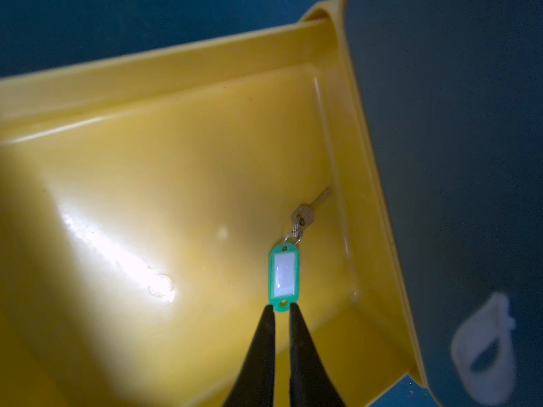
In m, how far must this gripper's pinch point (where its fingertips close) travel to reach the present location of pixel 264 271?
0.064

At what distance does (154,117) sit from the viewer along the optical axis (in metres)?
0.119

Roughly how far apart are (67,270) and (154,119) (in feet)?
0.272

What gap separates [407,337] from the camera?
0.501ft

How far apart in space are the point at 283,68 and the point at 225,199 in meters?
0.082

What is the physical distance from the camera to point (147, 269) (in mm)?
131

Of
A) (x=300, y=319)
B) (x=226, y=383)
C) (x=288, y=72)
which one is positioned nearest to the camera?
(x=300, y=319)

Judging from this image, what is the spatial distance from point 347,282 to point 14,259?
20.3 cm

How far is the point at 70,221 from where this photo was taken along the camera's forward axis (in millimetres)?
114

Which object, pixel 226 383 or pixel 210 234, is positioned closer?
pixel 210 234

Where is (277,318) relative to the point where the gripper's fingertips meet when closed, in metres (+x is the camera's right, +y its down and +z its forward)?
(0.002, 0.031, 0.073)

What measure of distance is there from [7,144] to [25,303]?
70 mm

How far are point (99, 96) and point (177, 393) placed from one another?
168mm

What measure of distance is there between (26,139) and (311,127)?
5.73 inches

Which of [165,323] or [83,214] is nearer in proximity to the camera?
[83,214]

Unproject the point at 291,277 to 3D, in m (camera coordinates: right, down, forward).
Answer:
(0.014, 0.048, 0.161)

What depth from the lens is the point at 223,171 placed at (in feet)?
0.449

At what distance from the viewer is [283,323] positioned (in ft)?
0.562

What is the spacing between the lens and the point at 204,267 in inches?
5.66

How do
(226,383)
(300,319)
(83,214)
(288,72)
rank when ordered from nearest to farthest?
(300,319) < (83,214) < (288,72) < (226,383)

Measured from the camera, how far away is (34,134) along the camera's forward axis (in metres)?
0.103

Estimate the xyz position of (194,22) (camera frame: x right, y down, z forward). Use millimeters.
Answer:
(-40, -90, 120)

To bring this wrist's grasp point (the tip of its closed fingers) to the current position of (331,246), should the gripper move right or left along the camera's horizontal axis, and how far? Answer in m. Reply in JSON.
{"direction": "right", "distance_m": 0.044}

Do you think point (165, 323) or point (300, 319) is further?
point (165, 323)

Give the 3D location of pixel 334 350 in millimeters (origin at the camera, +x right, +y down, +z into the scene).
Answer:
(46, 100, 168)

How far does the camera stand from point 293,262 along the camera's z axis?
0.160 m

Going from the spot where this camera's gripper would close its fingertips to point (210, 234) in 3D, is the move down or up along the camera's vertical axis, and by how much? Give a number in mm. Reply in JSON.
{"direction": "up", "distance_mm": 31}
